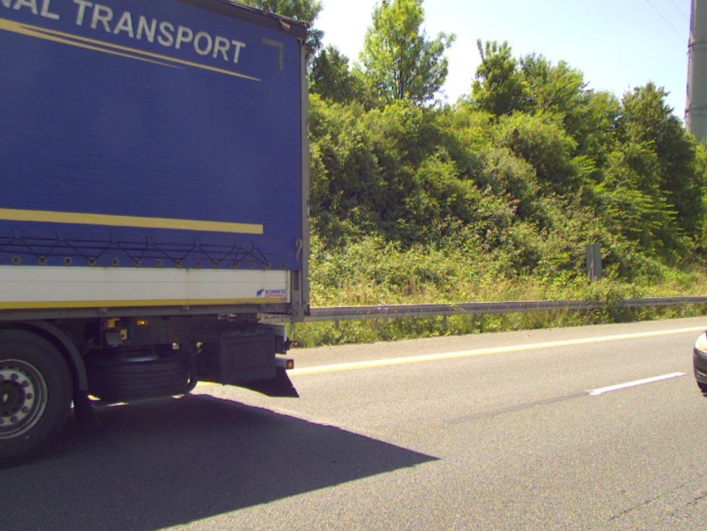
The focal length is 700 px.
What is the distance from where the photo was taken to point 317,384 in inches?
371

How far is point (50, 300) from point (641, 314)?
2473cm

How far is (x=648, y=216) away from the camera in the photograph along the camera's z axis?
40.3 m

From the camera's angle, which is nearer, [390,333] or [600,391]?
[600,391]

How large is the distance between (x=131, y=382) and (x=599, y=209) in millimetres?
32083

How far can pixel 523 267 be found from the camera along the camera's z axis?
26.1 meters

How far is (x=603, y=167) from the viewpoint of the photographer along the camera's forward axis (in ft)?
128

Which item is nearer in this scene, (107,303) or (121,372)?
(107,303)

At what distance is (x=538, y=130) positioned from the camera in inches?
1410

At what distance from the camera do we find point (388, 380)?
9.85 m

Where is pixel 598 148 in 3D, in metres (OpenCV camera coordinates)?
(14.01, -6.41, 41.00)

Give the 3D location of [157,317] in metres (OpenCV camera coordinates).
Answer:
(-1.84, 0.47, 6.46)

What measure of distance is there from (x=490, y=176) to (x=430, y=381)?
70.8 feet

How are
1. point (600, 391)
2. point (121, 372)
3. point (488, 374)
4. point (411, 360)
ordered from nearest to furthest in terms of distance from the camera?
point (121, 372)
point (600, 391)
point (488, 374)
point (411, 360)

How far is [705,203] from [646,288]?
24829mm

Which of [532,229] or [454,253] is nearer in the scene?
[454,253]

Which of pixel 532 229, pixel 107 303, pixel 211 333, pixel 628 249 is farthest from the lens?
pixel 628 249

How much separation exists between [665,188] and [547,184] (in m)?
10.8

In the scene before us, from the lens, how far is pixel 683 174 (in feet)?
151

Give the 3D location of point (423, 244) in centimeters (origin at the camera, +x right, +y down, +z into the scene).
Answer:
(251, -73, 2514)

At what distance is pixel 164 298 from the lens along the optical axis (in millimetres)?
6055

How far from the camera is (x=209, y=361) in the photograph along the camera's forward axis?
706cm

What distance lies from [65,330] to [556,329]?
16.4 meters
